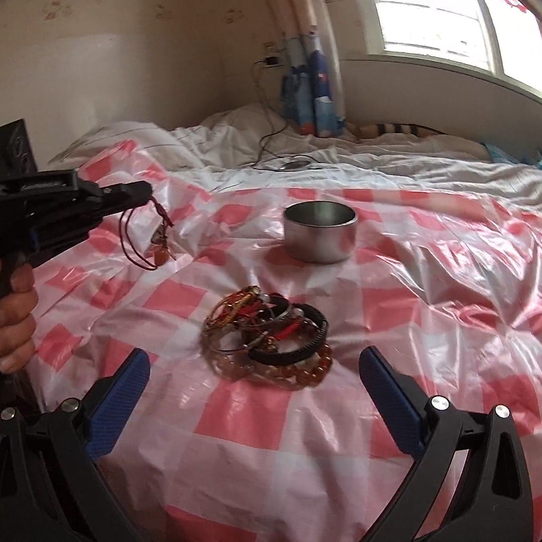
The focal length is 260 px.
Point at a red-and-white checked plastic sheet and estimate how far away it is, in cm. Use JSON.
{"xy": [440, 292], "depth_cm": 22.4}
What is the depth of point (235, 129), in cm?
80.6
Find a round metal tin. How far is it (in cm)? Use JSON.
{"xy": [319, 236], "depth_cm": 28.8}
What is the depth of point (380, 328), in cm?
20.0
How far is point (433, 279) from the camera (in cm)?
23.6
